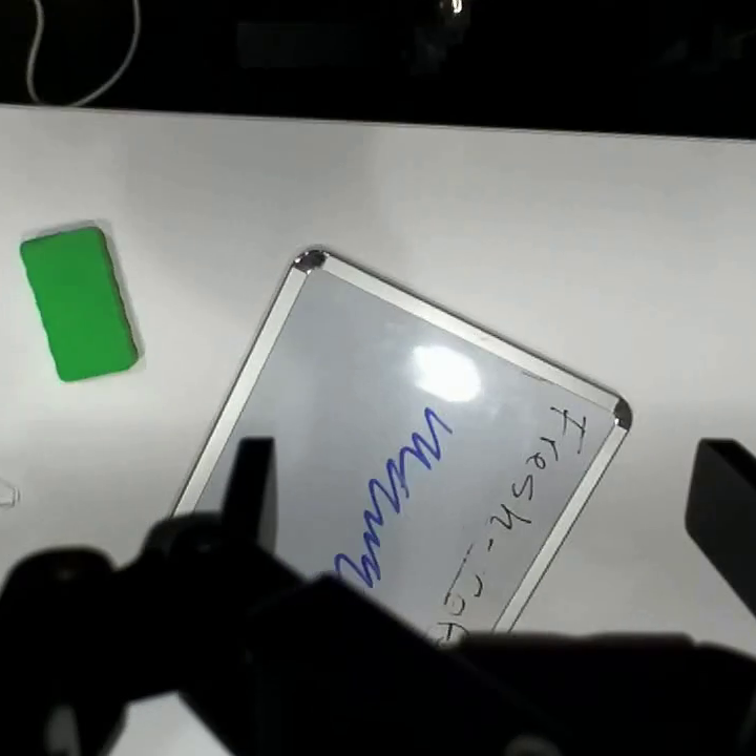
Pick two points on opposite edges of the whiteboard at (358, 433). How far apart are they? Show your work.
Physical span ≈ 28.6 cm
Endpoints: (239, 376), (566, 535)
Span in pixels = √((566 - 239)² + (535 - 376)²) = 364 px
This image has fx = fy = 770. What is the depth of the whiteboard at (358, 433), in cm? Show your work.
Depth = focal length · physical span / span in pixels = 770 · 28.6 / 364 = 60.5 cm
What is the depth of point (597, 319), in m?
0.572
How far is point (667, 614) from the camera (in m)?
0.629
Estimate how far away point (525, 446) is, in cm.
59.2
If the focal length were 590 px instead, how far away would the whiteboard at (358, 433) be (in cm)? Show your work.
Depth = focal length · physical span / span in pixels = 590 · 28.6 / 364 = 46.4 cm
